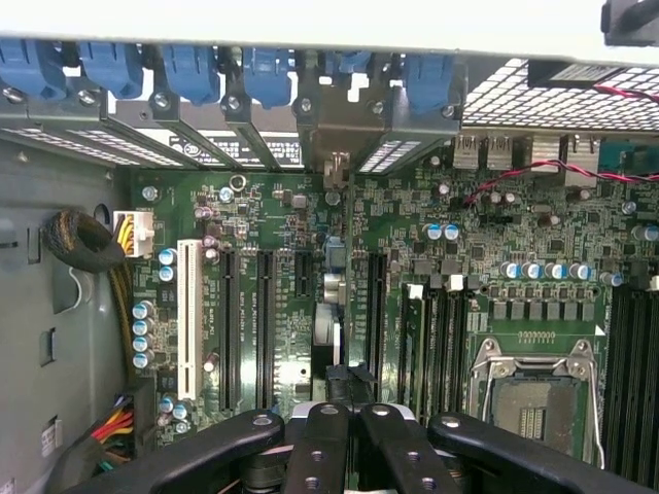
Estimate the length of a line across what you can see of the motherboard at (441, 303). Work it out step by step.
True span: about 27.3 cm
Edge pixels: (134, 291), (610, 311)
Span in pixels = sqrt((610 - 134)^2 + (311 - 291)^2) = 476 px
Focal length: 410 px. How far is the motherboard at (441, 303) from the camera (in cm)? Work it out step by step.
Depth = focal length * true span / span in pixels = 410 * 27.3 / 476 = 23.5 cm
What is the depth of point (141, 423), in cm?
21.0
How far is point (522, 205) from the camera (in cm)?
22.8
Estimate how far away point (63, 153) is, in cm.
16.5
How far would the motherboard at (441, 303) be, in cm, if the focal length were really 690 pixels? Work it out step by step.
Depth = focal length * true span / span in pixels = 690 * 27.3 / 476 = 39.6 cm
